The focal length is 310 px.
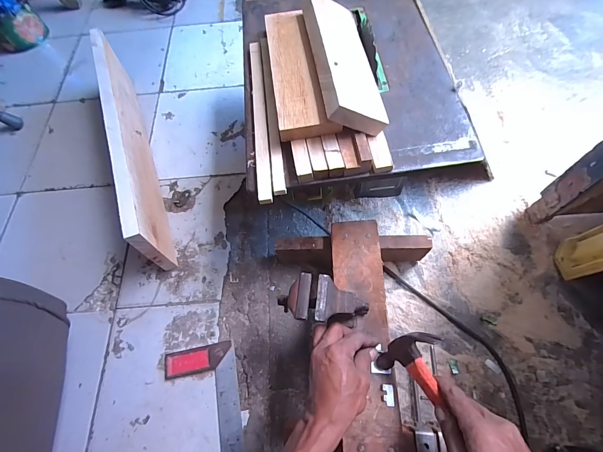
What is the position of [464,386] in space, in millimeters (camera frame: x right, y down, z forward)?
(271, 268, 514)

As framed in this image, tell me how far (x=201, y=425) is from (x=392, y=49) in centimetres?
70.8

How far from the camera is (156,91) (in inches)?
33.77

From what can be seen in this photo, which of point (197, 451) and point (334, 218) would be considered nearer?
point (197, 451)

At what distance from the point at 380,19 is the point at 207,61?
0.528 meters

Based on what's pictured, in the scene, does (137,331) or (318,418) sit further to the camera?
(137,331)

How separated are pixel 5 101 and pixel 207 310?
0.915 meters

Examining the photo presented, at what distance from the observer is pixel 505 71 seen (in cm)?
80.3

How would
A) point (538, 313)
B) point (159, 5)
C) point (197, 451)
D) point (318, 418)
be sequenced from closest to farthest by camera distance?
point (318, 418)
point (197, 451)
point (538, 313)
point (159, 5)

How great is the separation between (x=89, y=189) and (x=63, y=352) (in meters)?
0.403

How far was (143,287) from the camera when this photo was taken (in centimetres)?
61.3

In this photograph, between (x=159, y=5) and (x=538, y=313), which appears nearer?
(x=538, y=313)

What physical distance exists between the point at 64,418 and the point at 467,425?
0.614 metres

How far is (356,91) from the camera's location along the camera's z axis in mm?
415

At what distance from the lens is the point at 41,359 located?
440 millimetres

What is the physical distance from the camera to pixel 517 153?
0.697 metres

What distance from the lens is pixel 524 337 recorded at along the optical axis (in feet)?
1.766

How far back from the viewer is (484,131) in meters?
0.731

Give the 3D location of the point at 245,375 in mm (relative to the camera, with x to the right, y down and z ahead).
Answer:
(-100, 267, 548)

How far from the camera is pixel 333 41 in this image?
443 millimetres

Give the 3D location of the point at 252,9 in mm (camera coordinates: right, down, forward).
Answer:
(-97, -431, 614)

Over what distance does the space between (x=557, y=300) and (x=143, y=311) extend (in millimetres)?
773

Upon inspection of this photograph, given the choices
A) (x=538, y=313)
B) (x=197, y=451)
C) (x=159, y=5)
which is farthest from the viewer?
(x=159, y=5)
